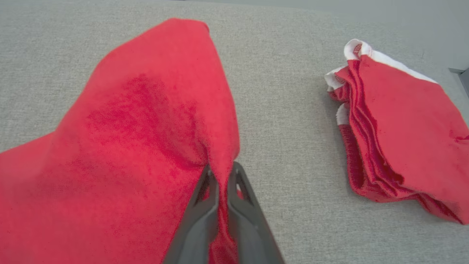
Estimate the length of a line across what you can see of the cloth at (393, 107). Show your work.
Actual size ≈ 16.5 cm
Opposite edges: (373, 50), (431, 213)
Size in the image = √((431 - 373)² + (213 - 50)²) = 173 px
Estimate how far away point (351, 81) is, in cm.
21.5
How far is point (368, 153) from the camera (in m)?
0.200
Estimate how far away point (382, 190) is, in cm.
20.2
